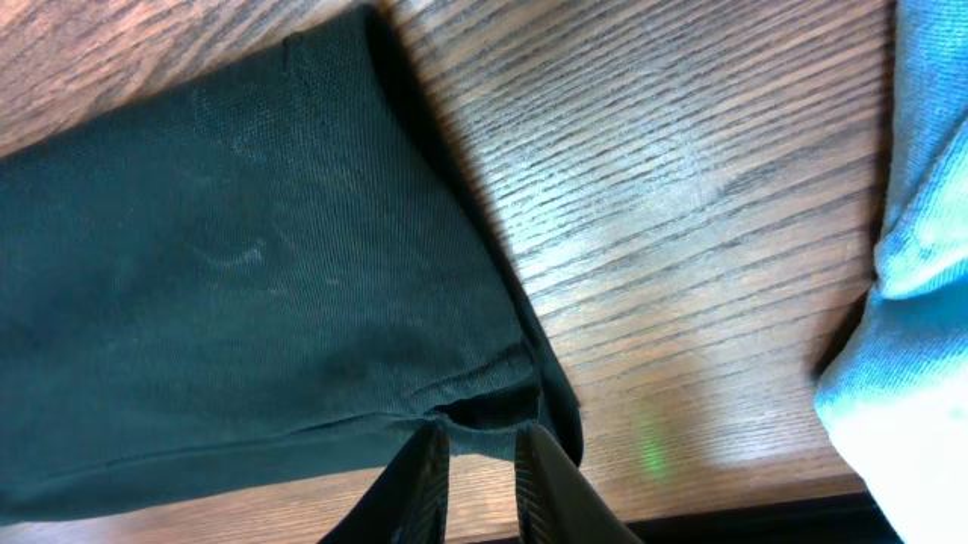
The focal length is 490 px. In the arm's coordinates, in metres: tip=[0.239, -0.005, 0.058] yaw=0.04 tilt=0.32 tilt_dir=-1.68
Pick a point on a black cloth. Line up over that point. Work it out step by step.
Black cloth: pixel (266, 310)
Going straight down, the gripper lands at: (490, 259)
Error right in the picture: about -0.069 m
Error up in the picture: about -0.021 m
Picture right, in the arm's axes = (cos(yaw), sin(yaw)) = (cos(0.04), sin(0.04)) = (0.999, 0.040)
Picture up, in the arm's axes = (-sin(yaw), cos(yaw)) = (-0.040, 0.999)
Move = error right * picture right + error up * picture up = -0.069 * (0.999, 0.040) + (-0.021) * (-0.040, 0.999) = (-0.068, -0.024) m
New position = tip + move = (0.239, -0.005) + (-0.068, -0.024) = (0.171, -0.029) m
Length of the move = sqrt((-0.068)^2 + (-0.024)^2) = 0.072 m
Lined up already (within 0.02 m)? 0.072 >= 0.02, so no
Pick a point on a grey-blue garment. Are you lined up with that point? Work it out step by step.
Grey-blue garment: pixel (893, 395)
Going straight down, the gripper lands at: (490, 259)
Error right in the picture: about 0.115 m
Error up in the picture: about -0.029 m
Picture right, in the arm's axes = (cos(yaw), sin(yaw)) = (cos(0.04), sin(0.04)) = (0.999, 0.040)
Picture up, in the arm's axes = (-sin(yaw), cos(yaw)) = (-0.040, 0.999)
Move = error right * picture right + error up * picture up = 0.115 * (0.999, 0.040) + (-0.029) * (-0.040, 0.999) = (0.116, -0.024) m
New position = tip + move = (0.239, -0.005) + (0.116, -0.024) = (0.355, -0.029) m
Length of the move = sqrt(0.116^2 + (-0.024)^2) = 0.118 m
Lined up (within 0.02 m)? 0.118 >= 0.02, so no
